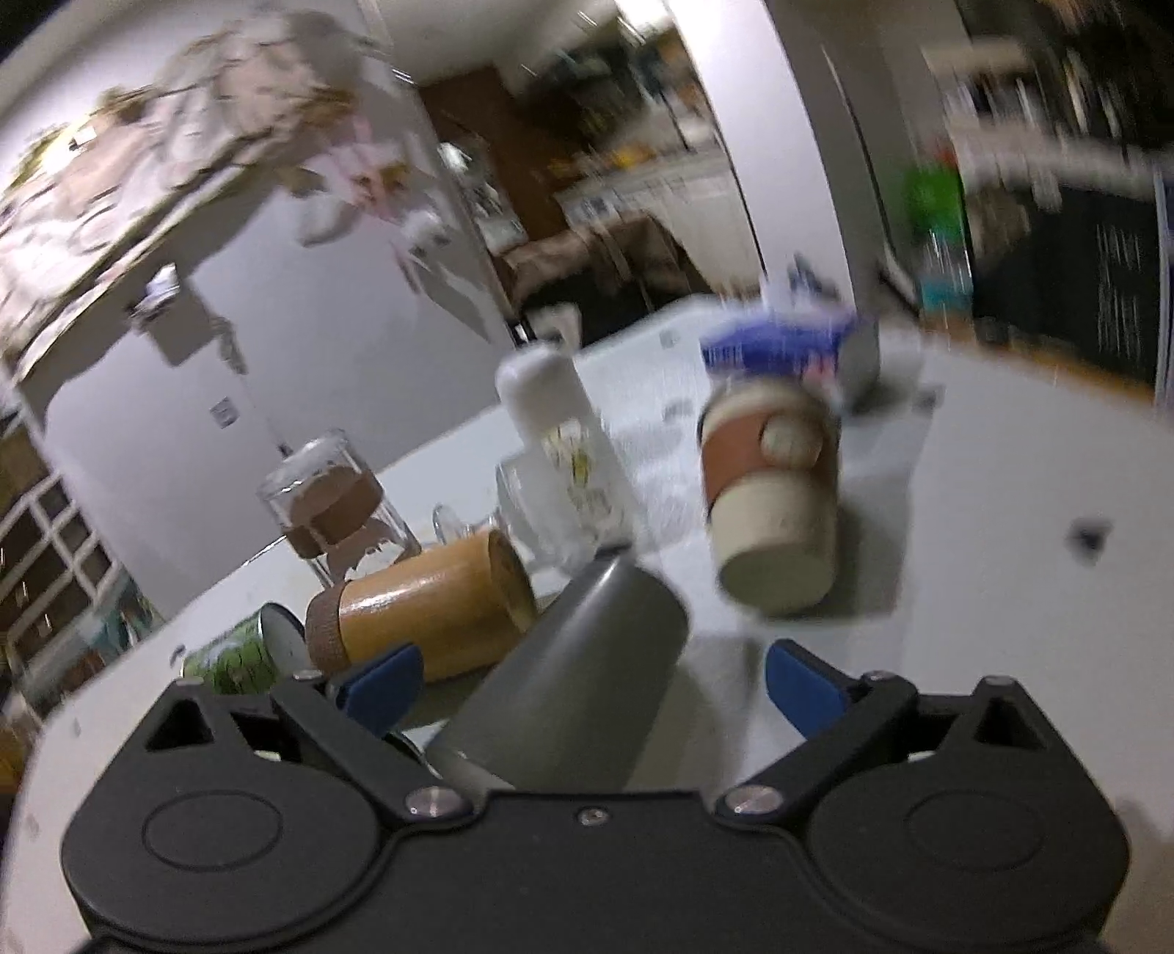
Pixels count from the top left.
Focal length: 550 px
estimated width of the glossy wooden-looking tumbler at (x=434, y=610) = 6.8 cm
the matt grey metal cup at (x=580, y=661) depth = 19.0 cm
